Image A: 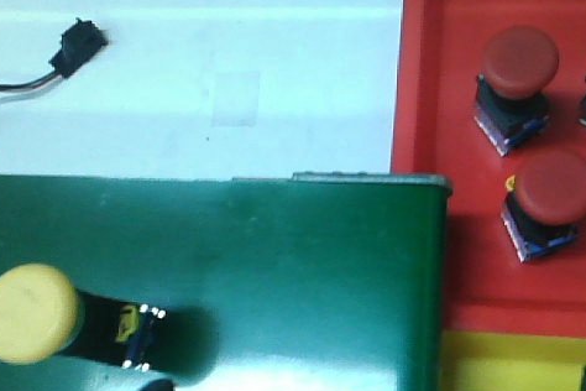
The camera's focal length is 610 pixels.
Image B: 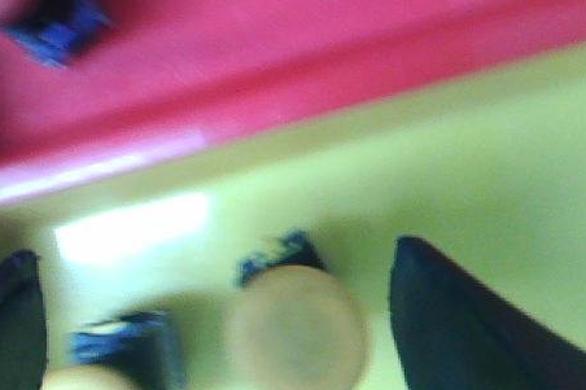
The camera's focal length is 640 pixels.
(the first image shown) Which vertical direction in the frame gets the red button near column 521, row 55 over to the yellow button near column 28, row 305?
Down.
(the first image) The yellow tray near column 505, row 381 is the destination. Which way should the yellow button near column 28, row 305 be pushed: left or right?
Right.
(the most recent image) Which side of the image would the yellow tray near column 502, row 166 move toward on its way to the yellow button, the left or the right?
Left.
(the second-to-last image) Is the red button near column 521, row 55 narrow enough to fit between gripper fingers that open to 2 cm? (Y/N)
N.
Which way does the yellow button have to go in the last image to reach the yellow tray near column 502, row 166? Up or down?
Up.
